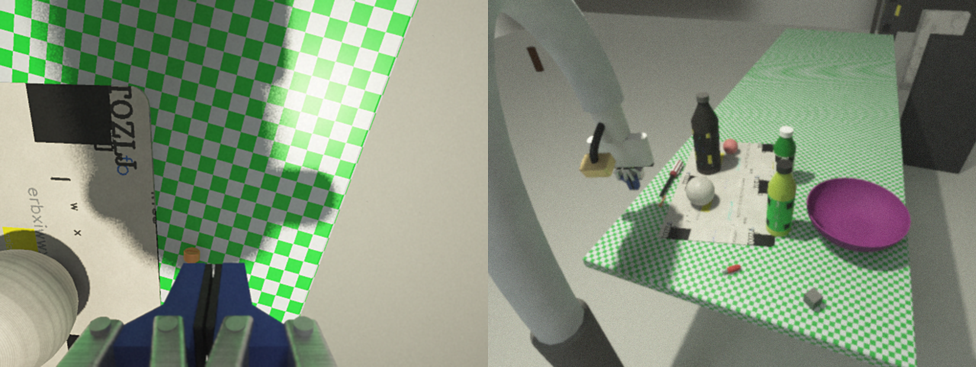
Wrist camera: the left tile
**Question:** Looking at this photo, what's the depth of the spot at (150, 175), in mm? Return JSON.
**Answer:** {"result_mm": 190}

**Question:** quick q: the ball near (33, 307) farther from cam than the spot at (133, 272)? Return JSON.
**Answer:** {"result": false}

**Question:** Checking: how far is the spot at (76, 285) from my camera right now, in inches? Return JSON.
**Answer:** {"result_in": 8.5}

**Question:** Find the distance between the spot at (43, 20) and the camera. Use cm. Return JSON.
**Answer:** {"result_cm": 17.3}

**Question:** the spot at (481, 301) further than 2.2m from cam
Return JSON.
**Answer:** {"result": false}

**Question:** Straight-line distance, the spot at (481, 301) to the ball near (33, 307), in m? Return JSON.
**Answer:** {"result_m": 1.085}

